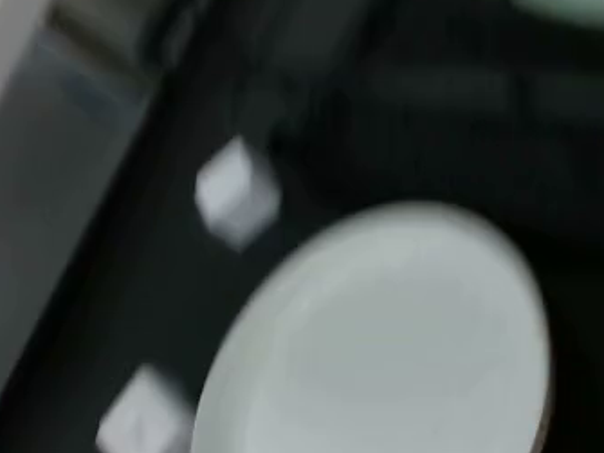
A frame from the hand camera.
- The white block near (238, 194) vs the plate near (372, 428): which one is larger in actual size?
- The plate.
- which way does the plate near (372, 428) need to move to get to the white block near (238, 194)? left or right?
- Left.
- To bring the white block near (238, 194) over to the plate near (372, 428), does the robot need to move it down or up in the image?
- Down.
